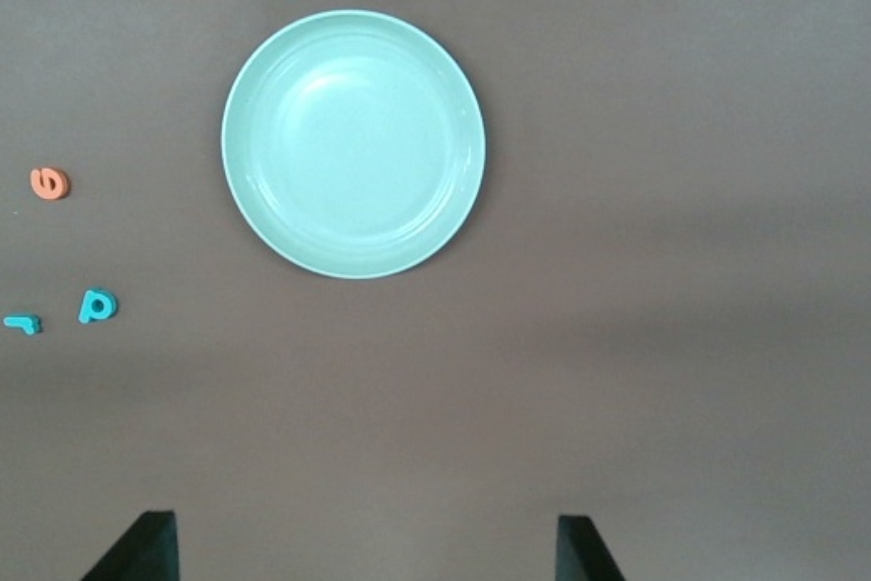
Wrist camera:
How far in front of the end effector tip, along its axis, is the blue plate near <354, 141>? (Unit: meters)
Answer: around 0.359 m
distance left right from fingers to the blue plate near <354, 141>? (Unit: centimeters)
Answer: left: 3.4 cm
